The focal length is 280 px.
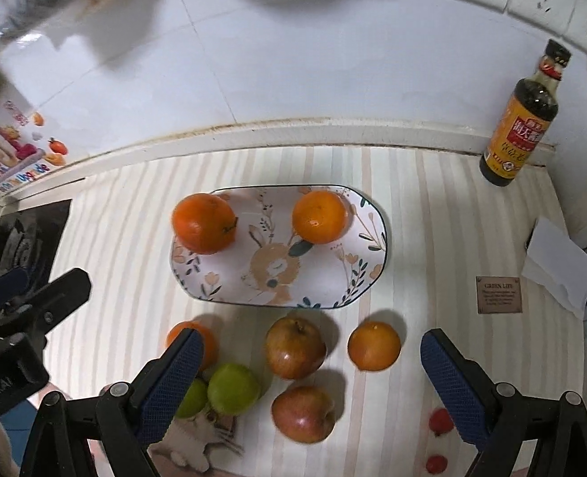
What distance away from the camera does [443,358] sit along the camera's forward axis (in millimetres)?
82

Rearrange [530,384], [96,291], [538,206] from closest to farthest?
[530,384] → [538,206] → [96,291]

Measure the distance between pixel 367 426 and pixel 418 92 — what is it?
412 millimetres

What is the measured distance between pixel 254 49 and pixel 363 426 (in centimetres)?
45.1

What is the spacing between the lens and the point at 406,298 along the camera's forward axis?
297mm

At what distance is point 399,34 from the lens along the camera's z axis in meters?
0.23

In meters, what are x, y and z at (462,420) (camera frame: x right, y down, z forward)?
(0.052, 0.057, 0.061)

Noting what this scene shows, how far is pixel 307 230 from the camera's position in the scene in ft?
1.00

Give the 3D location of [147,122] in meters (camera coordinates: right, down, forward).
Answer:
(-0.248, -0.197, 0.391)

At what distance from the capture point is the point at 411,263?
12.29 inches

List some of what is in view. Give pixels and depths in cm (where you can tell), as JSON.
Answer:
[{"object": "large orange", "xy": [204, 229], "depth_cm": 30.0}, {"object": "folded paper", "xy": [559, 267]}, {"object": "patterned oval plate", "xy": [277, 276], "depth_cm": 32.8}, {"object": "smaller orange", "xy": [319, 217], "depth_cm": 29.8}, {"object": "sauce bottle", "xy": [519, 128], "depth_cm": 23.3}, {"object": "small card", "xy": [498, 294], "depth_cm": 27.3}]

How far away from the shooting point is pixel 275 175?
0.40 meters

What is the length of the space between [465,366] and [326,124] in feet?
1.20

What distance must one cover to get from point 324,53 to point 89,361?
0.56 m

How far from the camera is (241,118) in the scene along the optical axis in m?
0.39

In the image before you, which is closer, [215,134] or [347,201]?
[347,201]

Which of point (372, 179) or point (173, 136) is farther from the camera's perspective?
point (173, 136)

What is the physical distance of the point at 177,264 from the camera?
0.34 meters
